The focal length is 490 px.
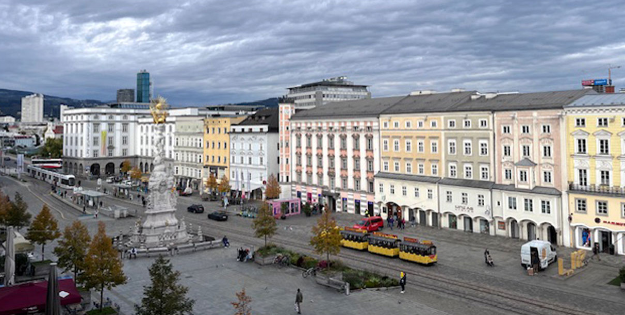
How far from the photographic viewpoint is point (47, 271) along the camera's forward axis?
3848cm

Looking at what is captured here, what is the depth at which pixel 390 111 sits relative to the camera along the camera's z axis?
213 feet

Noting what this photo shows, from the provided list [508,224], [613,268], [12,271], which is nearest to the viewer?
[12,271]

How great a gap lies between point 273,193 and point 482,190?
33.8 meters

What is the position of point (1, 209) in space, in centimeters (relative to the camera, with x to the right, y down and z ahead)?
(-3185, 528, 5044)

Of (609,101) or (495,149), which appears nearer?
(609,101)

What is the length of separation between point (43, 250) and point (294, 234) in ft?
82.2

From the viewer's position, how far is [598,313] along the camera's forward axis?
2882 cm

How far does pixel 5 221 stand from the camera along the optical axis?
48.7m

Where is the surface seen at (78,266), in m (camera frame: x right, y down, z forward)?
(-14.56, 6.79, 30.63)

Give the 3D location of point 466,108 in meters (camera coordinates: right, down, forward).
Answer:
(17.51, -5.55, 56.13)

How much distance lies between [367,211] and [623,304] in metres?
38.0

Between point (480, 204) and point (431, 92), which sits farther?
point (431, 92)

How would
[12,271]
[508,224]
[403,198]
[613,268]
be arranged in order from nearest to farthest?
[12,271]
[613,268]
[508,224]
[403,198]

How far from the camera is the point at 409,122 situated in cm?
6235

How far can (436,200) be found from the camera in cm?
5826

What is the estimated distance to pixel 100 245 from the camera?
2937cm

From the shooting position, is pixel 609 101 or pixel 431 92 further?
pixel 431 92

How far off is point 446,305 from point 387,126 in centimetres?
3729

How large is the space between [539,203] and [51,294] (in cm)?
4323

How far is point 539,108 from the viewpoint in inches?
1927

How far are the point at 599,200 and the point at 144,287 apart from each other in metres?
39.4

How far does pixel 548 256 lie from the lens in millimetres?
39800
